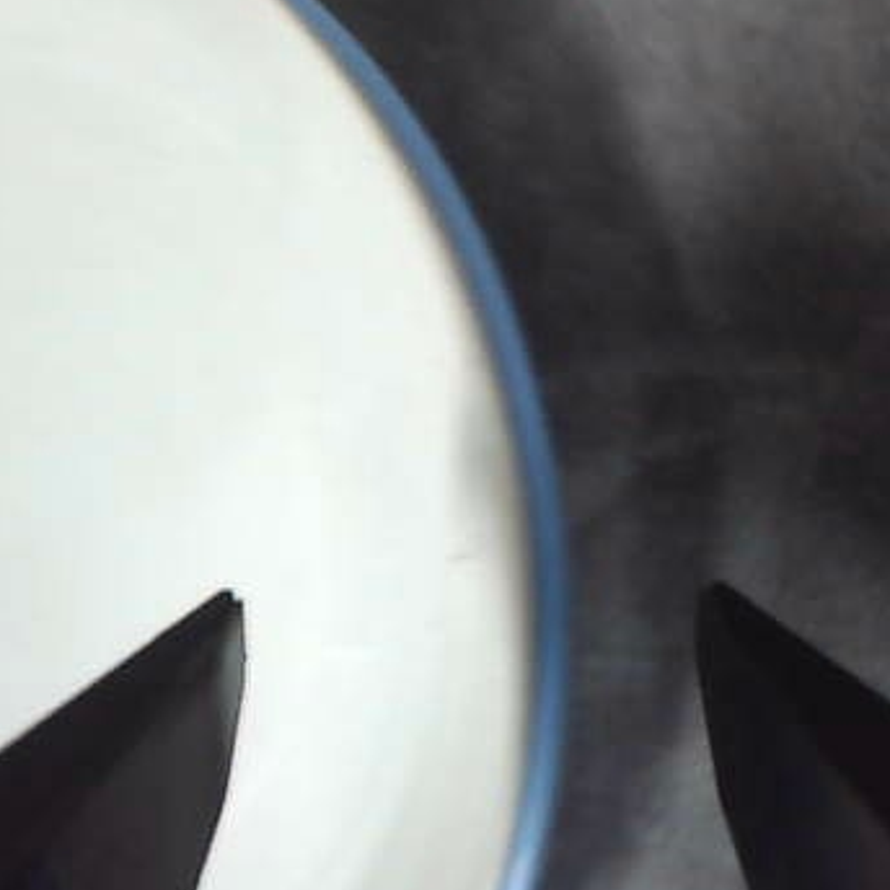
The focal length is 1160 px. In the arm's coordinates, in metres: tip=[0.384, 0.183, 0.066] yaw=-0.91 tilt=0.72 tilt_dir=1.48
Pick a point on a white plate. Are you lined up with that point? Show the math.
White plate: pixel (9, 381)
Going straight down, the gripper lands at: (545, 613)
Error right in the image ~ -0.093 m
Error up in the image ~ 0.028 m
Image right, in the arm's axes = (cos(yaw), sin(yaw)) = (cos(-0.91), sin(-0.91)) = (0.614, -0.790)
Image up, in the arm's axes = (-sin(yaw), cos(yaw)) = (0.790, 0.614)
Move = error right * image right + error up * image up = -0.093 * (0.614, -0.790) + 0.028 * (0.790, 0.614) = (-0.035, 0.091) m
Target = tip + move = (0.384, 0.183) + (-0.035, 0.091) = (0.349, 0.274) m
Distance to move = sqrt((-0.035)**2 + 0.091**2) = 0.097 m
Lined up (within 0.02 m)? 0.097 >= 0.02, so no
